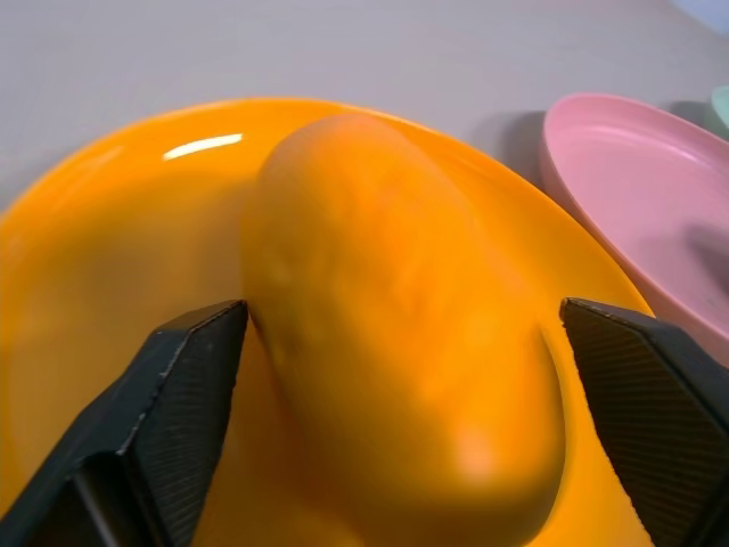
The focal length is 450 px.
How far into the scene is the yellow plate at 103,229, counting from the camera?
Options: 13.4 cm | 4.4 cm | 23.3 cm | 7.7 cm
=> 13.4 cm
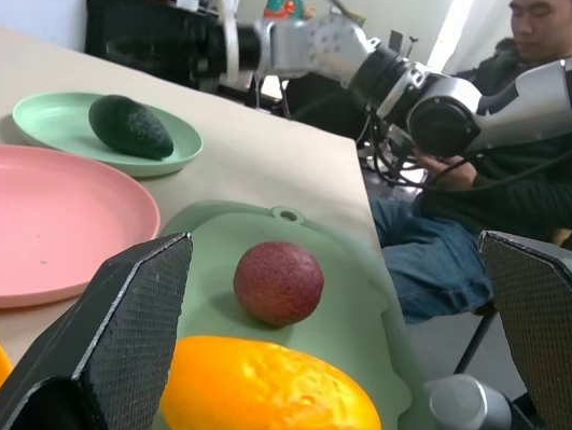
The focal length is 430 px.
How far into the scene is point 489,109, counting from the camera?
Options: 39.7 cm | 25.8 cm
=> 39.7 cm
